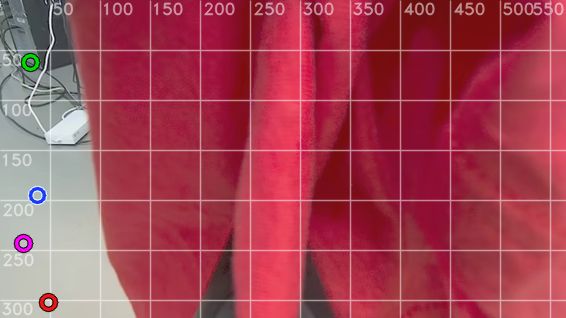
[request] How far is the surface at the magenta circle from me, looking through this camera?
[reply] 74.3 centimeters.
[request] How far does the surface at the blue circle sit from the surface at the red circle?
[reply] 36.3 centimeters.
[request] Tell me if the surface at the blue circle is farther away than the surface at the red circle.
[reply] Yes.
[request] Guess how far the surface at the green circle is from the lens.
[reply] 168.6 centimeters.
